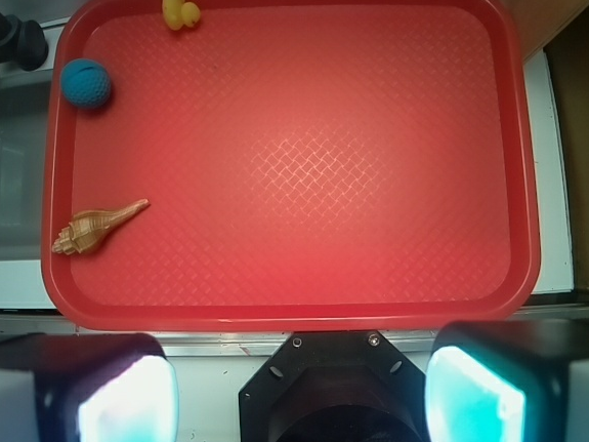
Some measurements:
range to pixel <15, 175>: 13 inches
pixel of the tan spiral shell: <95, 229>
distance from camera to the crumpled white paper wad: can't see any crumpled white paper wad
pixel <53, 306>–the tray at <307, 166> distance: 10 inches
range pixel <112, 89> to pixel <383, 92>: 10 inches
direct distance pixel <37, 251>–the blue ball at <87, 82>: 6 inches
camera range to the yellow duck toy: 11 inches
